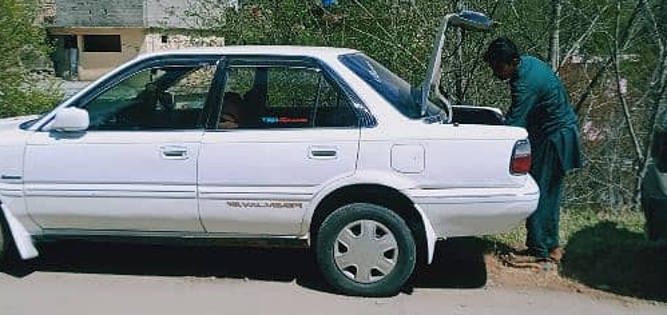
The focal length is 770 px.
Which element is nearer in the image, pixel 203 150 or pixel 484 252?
pixel 203 150

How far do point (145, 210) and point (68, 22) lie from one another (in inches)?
1970

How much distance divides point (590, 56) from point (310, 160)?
6.66m

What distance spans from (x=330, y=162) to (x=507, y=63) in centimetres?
155

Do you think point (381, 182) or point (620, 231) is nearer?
point (381, 182)

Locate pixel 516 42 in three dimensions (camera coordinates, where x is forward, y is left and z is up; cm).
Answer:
(1002, -239, 151)

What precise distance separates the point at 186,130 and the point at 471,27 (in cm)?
206

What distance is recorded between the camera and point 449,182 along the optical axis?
4.91 m

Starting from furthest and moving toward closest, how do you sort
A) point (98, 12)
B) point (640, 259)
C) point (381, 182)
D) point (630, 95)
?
point (98, 12) > point (630, 95) > point (640, 259) > point (381, 182)

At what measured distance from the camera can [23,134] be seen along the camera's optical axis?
5.34 m

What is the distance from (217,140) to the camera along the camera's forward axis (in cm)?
508

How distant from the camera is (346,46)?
10649 millimetres

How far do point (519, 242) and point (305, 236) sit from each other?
1.93 metres

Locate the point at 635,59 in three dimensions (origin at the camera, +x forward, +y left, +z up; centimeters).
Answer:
(1100, -433, 141)

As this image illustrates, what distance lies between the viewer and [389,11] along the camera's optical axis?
33.9 ft

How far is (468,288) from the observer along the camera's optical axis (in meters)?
5.40

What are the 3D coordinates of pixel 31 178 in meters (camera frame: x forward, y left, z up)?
(5.26, 2.06, -0.14)

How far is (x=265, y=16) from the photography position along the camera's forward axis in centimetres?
1152

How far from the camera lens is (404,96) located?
5.37 meters

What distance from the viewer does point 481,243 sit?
6.20 meters

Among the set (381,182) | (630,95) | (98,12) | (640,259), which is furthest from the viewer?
(98,12)

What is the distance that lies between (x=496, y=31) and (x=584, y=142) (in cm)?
282
